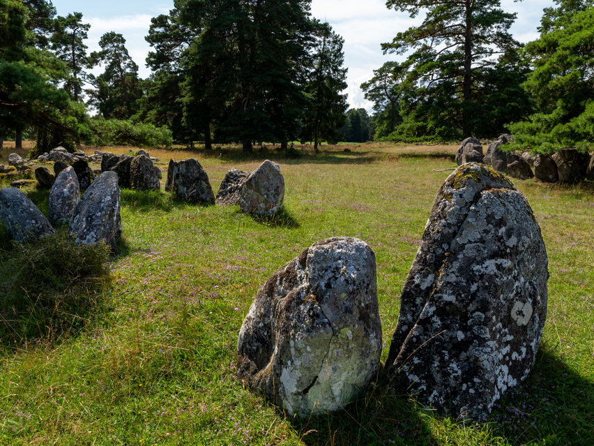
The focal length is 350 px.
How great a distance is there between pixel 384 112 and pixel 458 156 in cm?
5334

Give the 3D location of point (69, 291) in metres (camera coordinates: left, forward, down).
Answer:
(3.54, 5.46, 1.06)

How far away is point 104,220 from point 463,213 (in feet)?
22.9

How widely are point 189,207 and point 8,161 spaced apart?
1547 centimetres

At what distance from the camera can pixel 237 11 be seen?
32931 mm

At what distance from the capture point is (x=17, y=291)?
5587 millimetres

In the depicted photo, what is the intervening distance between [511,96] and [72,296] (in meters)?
38.5

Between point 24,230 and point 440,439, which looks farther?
point 24,230

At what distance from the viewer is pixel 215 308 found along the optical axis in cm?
541

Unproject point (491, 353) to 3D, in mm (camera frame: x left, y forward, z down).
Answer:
(-1968, 3575, 1316)

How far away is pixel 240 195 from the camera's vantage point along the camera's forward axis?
12285mm

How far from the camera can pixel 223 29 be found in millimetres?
34016

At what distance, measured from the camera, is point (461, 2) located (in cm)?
3215

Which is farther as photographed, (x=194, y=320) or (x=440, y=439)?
(x=194, y=320)

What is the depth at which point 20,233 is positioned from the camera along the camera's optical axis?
7.62 m

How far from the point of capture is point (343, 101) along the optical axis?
4447cm

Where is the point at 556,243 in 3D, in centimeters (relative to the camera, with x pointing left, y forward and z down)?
(-707, 968, 57)

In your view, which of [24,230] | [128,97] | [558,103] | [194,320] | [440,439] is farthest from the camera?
[128,97]

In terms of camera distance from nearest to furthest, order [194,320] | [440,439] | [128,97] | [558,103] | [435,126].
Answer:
1. [440,439]
2. [194,320]
3. [558,103]
4. [435,126]
5. [128,97]

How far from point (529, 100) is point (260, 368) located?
39.2 metres

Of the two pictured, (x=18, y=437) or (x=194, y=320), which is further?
(x=194, y=320)

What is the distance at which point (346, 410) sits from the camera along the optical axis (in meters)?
3.50

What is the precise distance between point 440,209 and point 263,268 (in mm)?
4154
